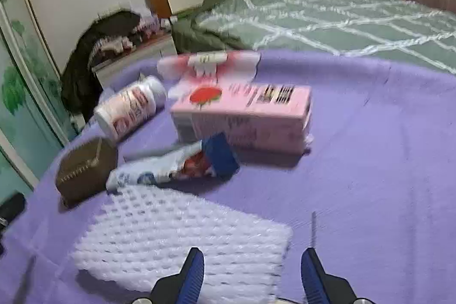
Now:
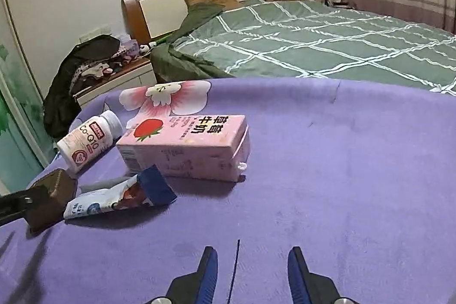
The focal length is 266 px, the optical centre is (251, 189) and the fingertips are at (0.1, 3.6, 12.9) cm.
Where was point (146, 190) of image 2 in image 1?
[211, 159]
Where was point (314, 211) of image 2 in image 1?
[382, 186]
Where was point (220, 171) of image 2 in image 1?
[288, 142]
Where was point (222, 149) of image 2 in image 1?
[293, 120]
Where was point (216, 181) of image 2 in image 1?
[280, 153]
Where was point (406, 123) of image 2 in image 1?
[452, 110]
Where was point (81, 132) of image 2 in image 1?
[122, 99]
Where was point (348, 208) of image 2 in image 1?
[411, 186]
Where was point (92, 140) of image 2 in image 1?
[135, 107]
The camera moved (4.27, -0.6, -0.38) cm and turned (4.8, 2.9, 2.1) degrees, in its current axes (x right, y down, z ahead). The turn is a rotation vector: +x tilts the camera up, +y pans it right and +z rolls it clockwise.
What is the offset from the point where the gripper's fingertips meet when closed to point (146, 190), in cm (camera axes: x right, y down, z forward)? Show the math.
Match in image 1: (211, 159)
Lens distortion: too large to triangulate
Depth by eye: about 20.1 cm
Right of the camera: about -8.4 cm
Down from the camera: about 0.1 cm
From the fingertips = (right, down, depth) - fingertips = (-8.4, 0.1, 20.1) - (0.1, 3.6, 12.9) = (-8.5, -3.5, 7.2) cm
Between the fingers? no
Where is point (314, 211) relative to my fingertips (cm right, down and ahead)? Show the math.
Match in image 1: (382, 186)
Lens distortion: too large to triangulate
Depth by eye: about 19.2 cm
Right of the camera: about 4.7 cm
Down from the camera: about 1.6 cm
From the fingertips = (right, down, depth) - fingertips = (4.7, 1.6, 19.2) - (0.1, 3.6, 12.9) = (4.6, -2.0, 6.3) cm
Between the fingers? no
